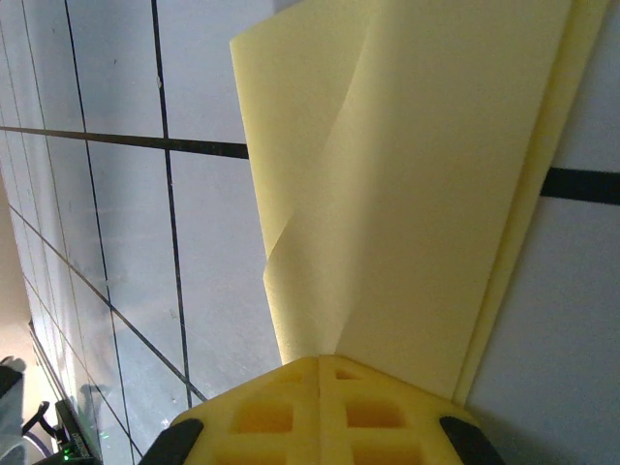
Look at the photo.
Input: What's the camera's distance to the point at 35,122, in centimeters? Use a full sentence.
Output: Along the camera's viewing axis, the point at 35,122 is 29.0cm out.
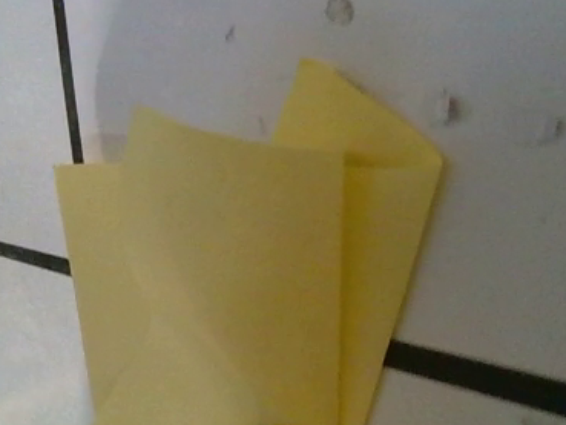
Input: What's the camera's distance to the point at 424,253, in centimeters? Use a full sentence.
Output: Along the camera's viewing axis, the point at 424,253 is 7.0cm out.
